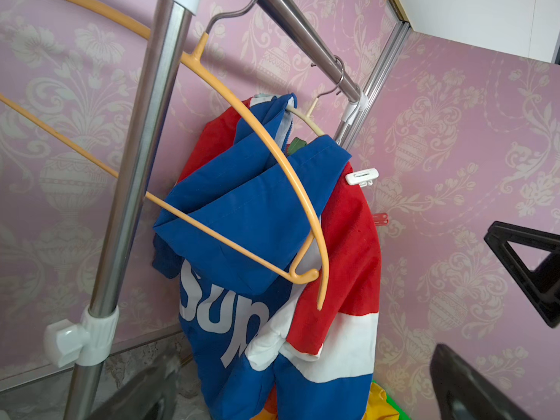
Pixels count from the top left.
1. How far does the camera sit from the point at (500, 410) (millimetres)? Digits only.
58
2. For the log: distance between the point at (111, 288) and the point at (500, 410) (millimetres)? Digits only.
250
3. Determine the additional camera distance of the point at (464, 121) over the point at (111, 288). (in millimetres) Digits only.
363
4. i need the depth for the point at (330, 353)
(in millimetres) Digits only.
311
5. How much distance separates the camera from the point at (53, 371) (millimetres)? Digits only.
557
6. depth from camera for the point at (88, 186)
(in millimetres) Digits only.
453
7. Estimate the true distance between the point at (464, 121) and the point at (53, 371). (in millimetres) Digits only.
1032
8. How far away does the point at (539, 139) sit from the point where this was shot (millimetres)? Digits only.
488
